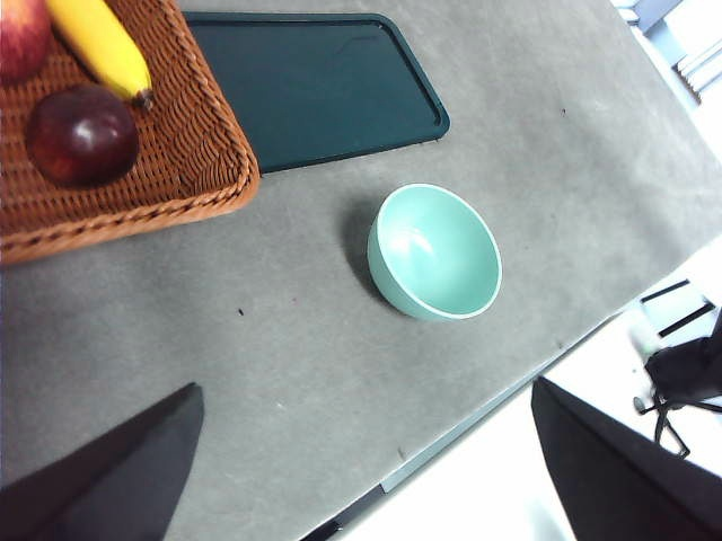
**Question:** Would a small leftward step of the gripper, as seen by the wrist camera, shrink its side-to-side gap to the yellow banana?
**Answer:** Yes.

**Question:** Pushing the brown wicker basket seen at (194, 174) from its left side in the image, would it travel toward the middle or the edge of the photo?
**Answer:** The middle.

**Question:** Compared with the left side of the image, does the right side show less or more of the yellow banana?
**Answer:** Less.

